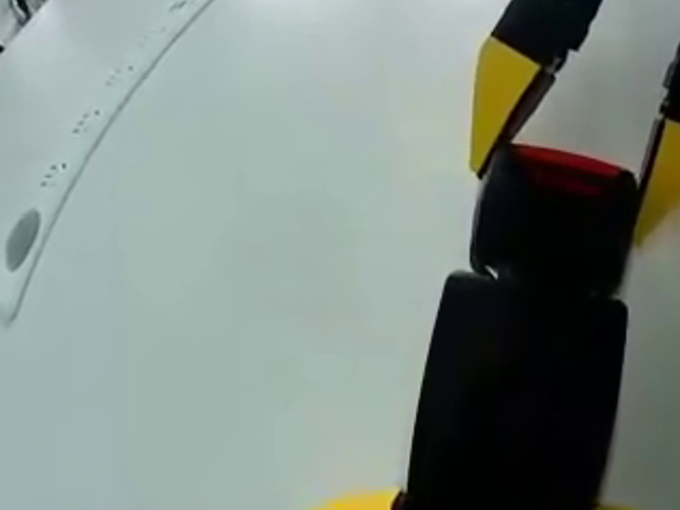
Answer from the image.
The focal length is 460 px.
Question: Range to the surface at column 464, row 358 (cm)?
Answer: 10.0cm

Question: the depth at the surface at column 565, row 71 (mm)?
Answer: 179mm

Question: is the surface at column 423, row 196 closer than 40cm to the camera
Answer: yes

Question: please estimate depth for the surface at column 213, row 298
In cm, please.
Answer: 16.6cm

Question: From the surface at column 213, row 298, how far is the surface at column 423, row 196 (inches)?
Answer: 3.4in

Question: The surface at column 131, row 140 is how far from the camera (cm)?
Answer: 23.2cm

